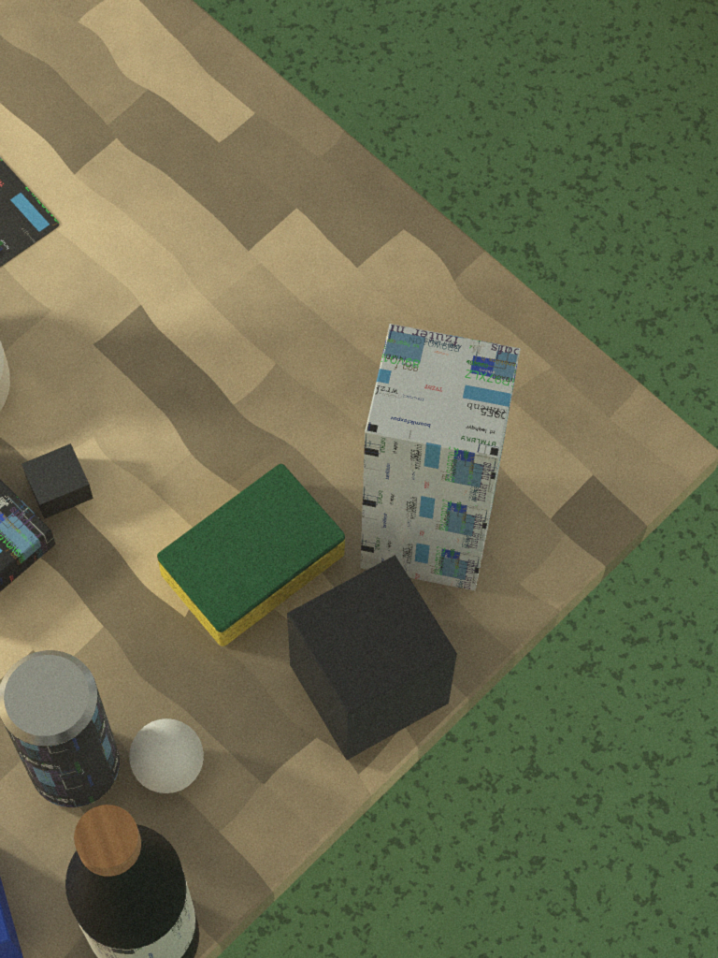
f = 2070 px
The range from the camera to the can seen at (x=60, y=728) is 109 centimetres.
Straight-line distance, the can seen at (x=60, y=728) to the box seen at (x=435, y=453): 24 centimetres.
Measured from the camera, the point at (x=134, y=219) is 137 centimetres away.
